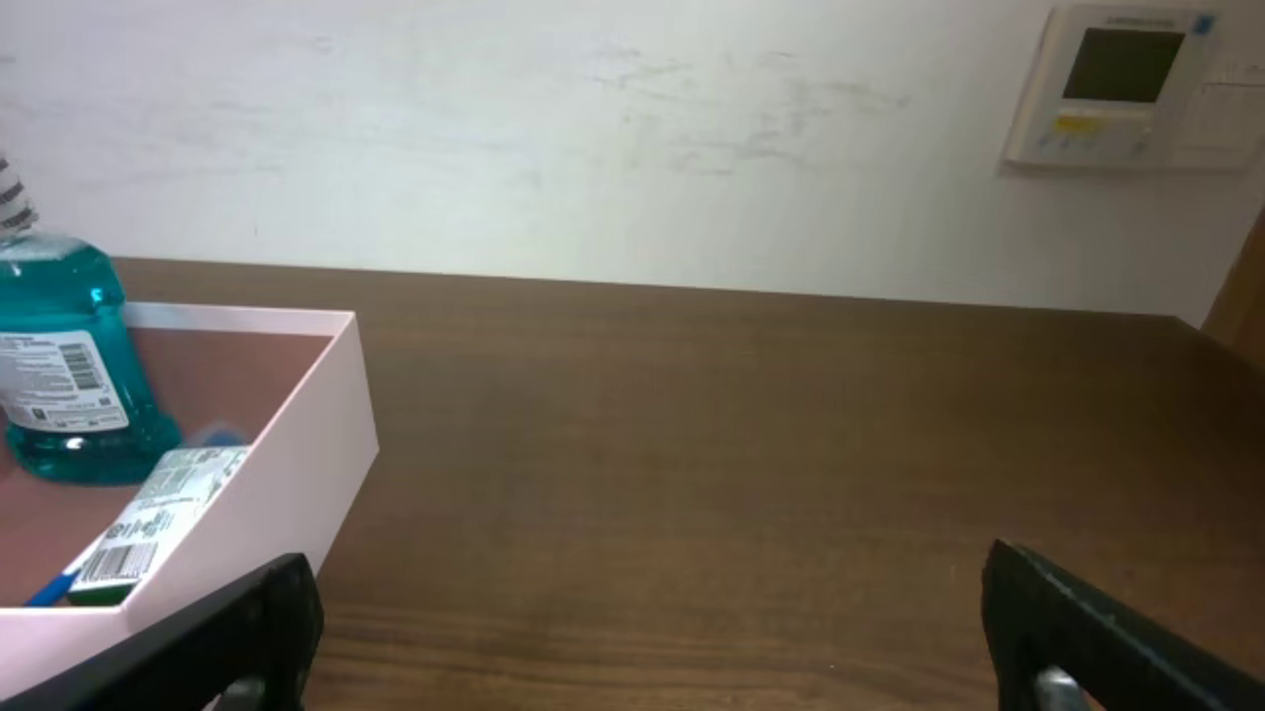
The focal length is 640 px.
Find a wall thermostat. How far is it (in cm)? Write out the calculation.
Pixel: (1117, 83)
Opposite edges: (1027, 83), (1197, 90)
Size in the image = sqrt((1197 - 1027)^2 + (90 - 83)^2) = 170 px
Real size: about 14.0 cm
Distance from the camera = focal length * real size / size in the image = 640 * 14.0 / 170 = 52.7 cm
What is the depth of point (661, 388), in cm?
47.1
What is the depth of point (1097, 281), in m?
0.629
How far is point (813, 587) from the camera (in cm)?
31.7
